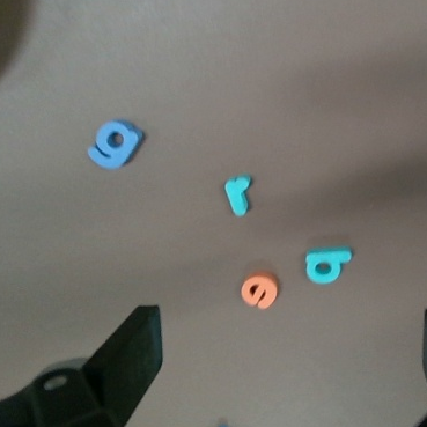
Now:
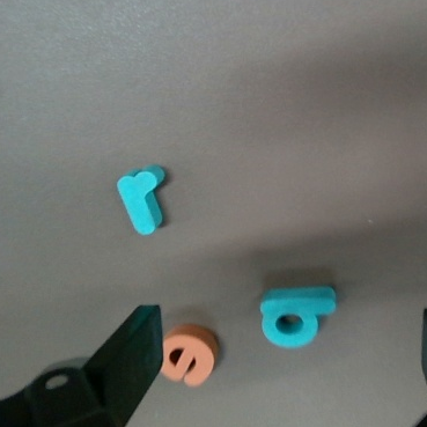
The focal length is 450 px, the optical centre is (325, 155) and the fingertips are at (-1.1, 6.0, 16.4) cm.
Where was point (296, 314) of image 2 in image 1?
[327, 262]
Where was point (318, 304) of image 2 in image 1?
[341, 256]
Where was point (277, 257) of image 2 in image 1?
[315, 227]
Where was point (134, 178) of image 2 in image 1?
[235, 182]
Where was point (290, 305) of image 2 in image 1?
[323, 256]
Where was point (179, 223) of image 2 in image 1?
[259, 208]
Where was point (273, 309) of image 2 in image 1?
[313, 259]
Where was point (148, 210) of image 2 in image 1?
[242, 201]
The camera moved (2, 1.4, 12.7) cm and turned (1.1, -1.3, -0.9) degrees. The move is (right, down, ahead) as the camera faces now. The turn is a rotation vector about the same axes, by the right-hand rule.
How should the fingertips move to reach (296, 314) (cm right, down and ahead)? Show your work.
Match in image 1: (327, 262)
Lens distortion: small
Without the rotation = (327, 262) rotated by (-1.1, 1.3, 0.9) degrees = (335, 271)
Disparity in y = 271 - 314 = -43 px
Pixels from centre = 271 - 155 = 116 px
Depth = (focal length · move down - pixels from centre · move ahead) / disparity = (450 · 1.4 - 116 · 12.7) / (-43) = (630 - 1473.2) / (-43) = -843.2 / (-43) = 19.6 cm
Right of the camera = (x - centre x) · depth / focal length = (296 - 325) · 19.6 / 450 = -1.3 cm
Down from the camera = (y - centre y) · depth / focal length = (314 - 155) · 19.6 / 450 = 6.9 cm
From the fingertips = (right, down, depth) - fingertips = (-1.3, 6.9, 19.6) - (-1.1, 6.0, 16.4) = (-0.2, 0.9, 3.2) cm
Is that point where the fingertips would close? no
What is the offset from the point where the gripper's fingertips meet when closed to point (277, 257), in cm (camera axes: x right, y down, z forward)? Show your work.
Match in image 1: (315, 227)
Lens distortion: small
Without the rotation = (315, 227) rotated by (-1.1, 1.3, 0.9) degrees = (324, 236)
Disparity in x = 324 - 277 = 47 px
Pixels from centre = 324 - 325 = -1 px
Depth = (focal length · move right - pixels from centre · move ahead) / disparity = (450 · 2 - (-1) · 12.7) / 47 = (900 - (-12.7)) / 47 = 912.7 / 47 = 19.4 cm
Right of the camera = (x - centre x) · depth / focal length = (277 - 325) · 19.4 / 450 = -2.1 cm
Down from the camera = (y - centre y) · depth / focal length = (257 - 155) · 19.4 / 450 = 4.4 cm
From the fingertips = (right, down, depth) - fingertips = (-2.1, 4.4, 19.4) - (-1.1, 6.0, 16.4) = (-1.0, -1.6, 3.0) cm
Is that point where the fingertips would close? no
